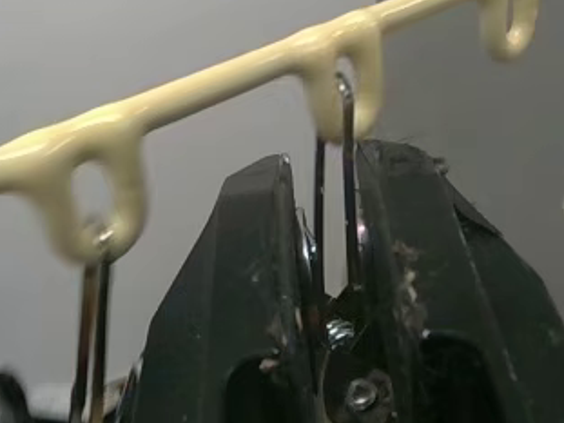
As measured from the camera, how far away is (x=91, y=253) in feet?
0.328

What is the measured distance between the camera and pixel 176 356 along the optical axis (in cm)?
6.9

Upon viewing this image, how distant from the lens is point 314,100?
0.111m

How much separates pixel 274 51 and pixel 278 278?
1.54 inches

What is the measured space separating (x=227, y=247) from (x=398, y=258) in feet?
0.063

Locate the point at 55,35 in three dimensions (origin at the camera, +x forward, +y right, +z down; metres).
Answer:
(0.770, -0.249, -0.193)

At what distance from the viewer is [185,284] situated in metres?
0.080

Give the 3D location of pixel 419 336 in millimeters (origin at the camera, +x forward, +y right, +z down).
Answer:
(67, 12, 11)

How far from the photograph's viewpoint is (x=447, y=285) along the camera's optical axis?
0.071 meters

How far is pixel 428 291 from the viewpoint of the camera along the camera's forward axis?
70 mm

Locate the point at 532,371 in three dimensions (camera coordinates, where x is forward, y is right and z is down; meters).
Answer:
(0.064, 0.022, 0.014)

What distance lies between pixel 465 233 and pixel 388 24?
1.87 inches

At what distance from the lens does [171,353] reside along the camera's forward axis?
70mm

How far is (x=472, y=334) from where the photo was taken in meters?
0.066

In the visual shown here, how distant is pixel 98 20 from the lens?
787 millimetres
